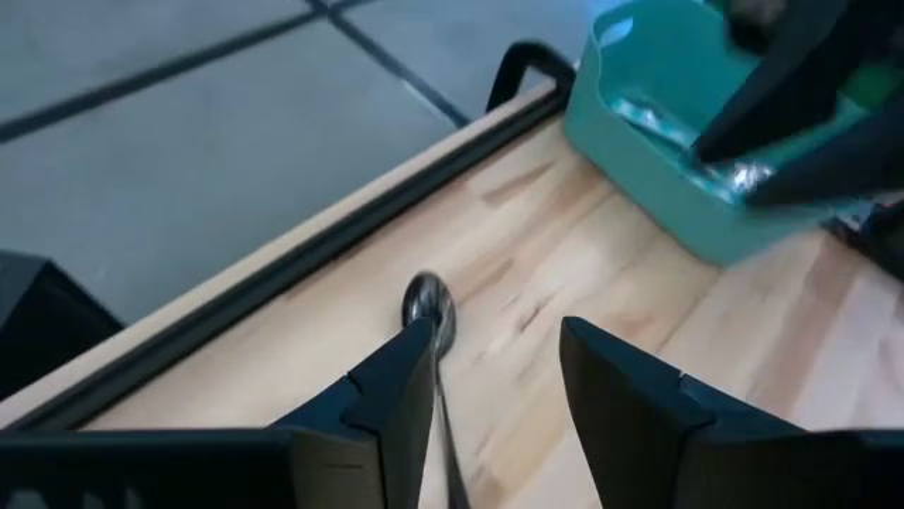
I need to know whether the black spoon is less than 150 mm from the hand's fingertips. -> No.
